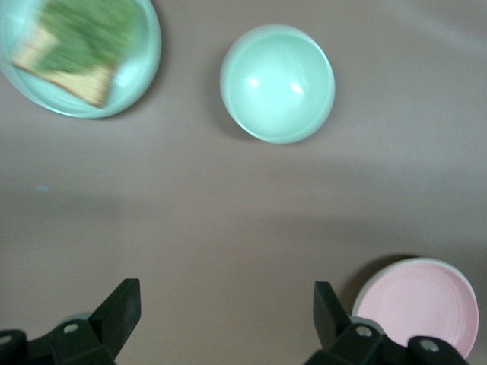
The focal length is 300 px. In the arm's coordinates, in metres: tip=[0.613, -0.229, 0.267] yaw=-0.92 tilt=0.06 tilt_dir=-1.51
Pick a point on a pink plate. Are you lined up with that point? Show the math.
Pink plate: pixel (418, 304)
Spot straight below the gripper: (229, 205)
Gap right in the picture ≈ 0.293 m
Gap up in the picture ≈ -0.164 m
Picture right, in the arm's axes = (cos(yaw), sin(yaw)) = (cos(-0.92), sin(-0.92)) = (0.606, -0.796)
Picture up, in the arm's axes = (-sin(yaw), cos(yaw)) = (0.796, 0.606)
Move = gap right × picture right + gap up × picture up = 0.293 × (0.606, -0.796) + (-0.164) × (0.796, 0.606) = (0.047, -0.333) m
Target = tip + move = (0.613, -0.229) + (0.047, -0.333) = (0.660, -0.562) m
Length of the move = √(0.047² + (-0.333)²) = 0.336 m
Lined up (within 0.02 m)? 0.336 ≥ 0.02, so no
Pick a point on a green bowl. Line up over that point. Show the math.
Green bowl: pixel (278, 84)
Spot straight below the gripper: (229, 205)
Gap right in the picture ≈ 0.070 m
Gap up in the picture ≈ 0.170 m
Picture right, in the arm's axes = (cos(yaw), sin(yaw)) = (cos(-0.92), sin(-0.92)) = (0.606, -0.796)
Picture up, in the arm's axes = (-sin(yaw), cos(yaw)) = (0.796, 0.606)
Move = gap right × picture right + gap up × picture up = 0.070 × (0.606, -0.796) + 0.170 × (0.796, 0.606) = (0.178, 0.047) m
Target = tip + move = (0.613, -0.229) + (0.178, 0.047) = (0.791, -0.182) m
Length of the move = √(0.178² + 0.047²) = 0.184 m
Lined up already (within 0.02 m)? 0.184 ≥ 0.02, so no
